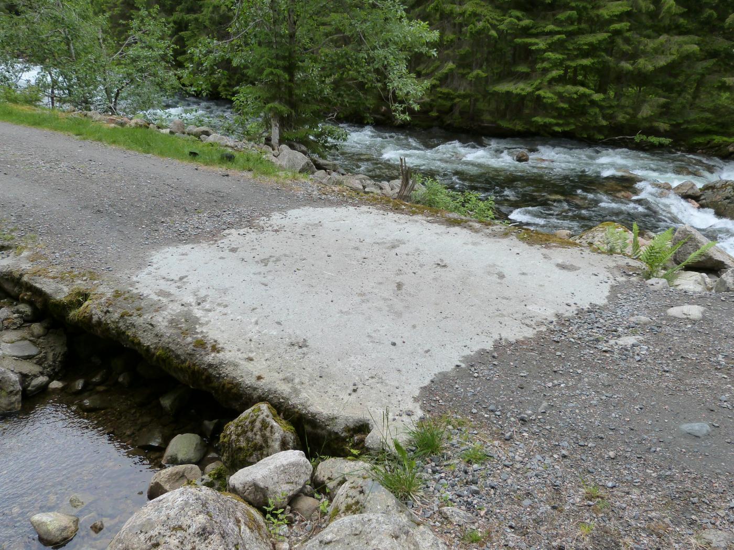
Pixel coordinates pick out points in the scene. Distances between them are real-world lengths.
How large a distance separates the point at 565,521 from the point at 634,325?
2.74 metres

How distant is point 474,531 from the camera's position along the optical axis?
2904 millimetres

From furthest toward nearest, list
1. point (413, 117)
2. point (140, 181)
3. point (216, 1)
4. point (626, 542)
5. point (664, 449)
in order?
point (413, 117) > point (216, 1) > point (140, 181) > point (664, 449) > point (626, 542)

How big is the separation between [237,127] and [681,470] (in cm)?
1309

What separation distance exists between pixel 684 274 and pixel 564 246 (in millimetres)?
1514

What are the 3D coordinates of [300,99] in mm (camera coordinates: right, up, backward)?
(-1757, 4623, -13297)

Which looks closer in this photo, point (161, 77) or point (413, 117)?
point (161, 77)

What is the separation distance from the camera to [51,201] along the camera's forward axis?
24.5 feet

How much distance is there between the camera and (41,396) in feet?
16.5

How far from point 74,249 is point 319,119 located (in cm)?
905

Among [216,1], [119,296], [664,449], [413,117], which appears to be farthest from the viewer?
[413,117]

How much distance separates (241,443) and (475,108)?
2139cm

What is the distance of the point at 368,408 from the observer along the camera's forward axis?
3889 millimetres

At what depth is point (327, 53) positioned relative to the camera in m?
12.6

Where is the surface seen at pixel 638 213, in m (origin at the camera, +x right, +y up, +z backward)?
(6.87, 1.54, -12.79)

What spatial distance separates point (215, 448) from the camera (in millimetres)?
4457

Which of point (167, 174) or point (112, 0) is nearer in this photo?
point (167, 174)

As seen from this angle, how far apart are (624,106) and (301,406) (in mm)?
20366

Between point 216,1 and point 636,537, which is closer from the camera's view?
point 636,537

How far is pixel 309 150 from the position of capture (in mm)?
13977

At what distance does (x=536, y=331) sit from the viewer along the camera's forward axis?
16.3ft

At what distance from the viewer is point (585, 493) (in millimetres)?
3123

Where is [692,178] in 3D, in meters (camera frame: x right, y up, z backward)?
(9.87, 2.92, -15.34)
